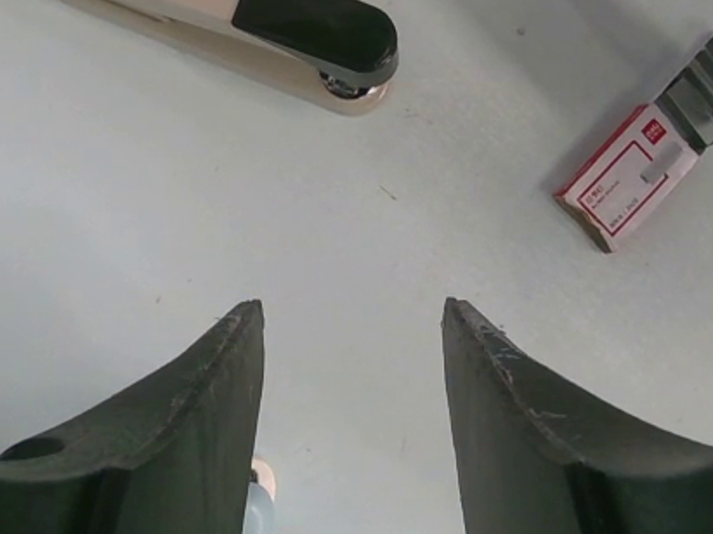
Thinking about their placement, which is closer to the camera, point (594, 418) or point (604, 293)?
point (594, 418)

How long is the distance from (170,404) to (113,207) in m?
0.225

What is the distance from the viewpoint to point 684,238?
33.9 centimetres

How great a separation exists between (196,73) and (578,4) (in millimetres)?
187

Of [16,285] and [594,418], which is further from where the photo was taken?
[16,285]

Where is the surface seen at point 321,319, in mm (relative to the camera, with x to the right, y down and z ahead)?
(-16, 24, 310)

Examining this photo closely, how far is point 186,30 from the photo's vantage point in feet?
0.964

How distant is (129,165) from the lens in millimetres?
296

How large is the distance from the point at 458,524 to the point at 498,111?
197 mm

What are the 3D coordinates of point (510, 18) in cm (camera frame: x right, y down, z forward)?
(7.4, -12.0, 32.0)

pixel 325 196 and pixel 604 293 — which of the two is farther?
pixel 604 293

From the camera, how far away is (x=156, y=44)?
0.971ft

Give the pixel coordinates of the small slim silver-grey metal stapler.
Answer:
(222, 9)

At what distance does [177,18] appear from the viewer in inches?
10.74

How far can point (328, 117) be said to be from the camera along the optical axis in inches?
12.14

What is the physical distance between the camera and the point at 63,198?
0.292 meters

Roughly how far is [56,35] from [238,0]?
91mm

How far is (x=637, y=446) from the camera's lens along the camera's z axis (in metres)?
0.072
